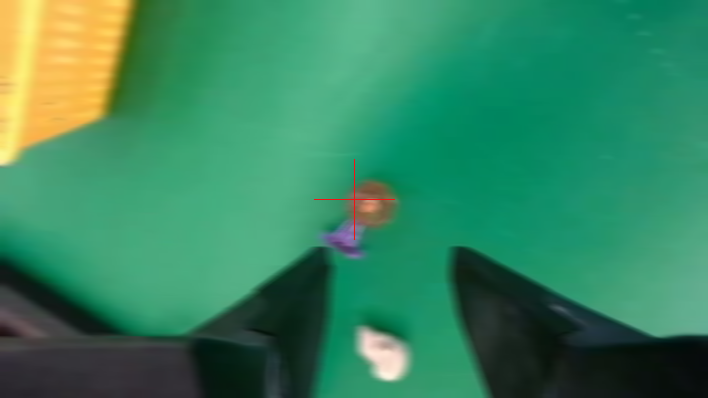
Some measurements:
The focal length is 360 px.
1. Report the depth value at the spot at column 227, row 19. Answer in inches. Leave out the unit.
6.0
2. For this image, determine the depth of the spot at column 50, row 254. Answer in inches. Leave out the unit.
7.8
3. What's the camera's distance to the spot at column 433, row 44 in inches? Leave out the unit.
5.6
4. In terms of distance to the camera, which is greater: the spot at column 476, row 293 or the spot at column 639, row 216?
spot at column 639, row 216
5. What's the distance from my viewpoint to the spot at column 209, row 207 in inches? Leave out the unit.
7.0
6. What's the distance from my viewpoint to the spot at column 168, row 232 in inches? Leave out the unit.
7.2
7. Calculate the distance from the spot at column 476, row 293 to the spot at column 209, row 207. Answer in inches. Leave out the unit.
5.4
